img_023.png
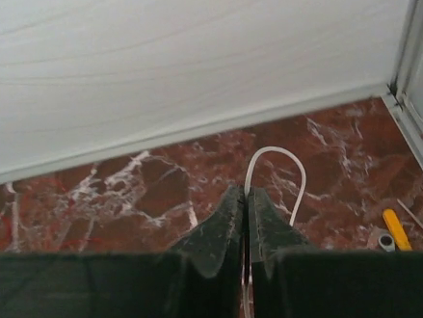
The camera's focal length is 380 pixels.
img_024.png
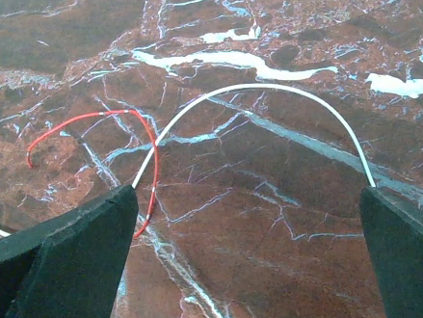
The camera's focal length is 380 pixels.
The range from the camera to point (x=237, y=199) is 19.5 cm.
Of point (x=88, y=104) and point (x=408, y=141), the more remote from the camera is point (x=88, y=104).
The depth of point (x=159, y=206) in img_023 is 62.5 cm.
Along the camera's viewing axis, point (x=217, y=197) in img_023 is 61.2 cm out.
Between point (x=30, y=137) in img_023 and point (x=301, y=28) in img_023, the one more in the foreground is point (x=301, y=28) in img_023.
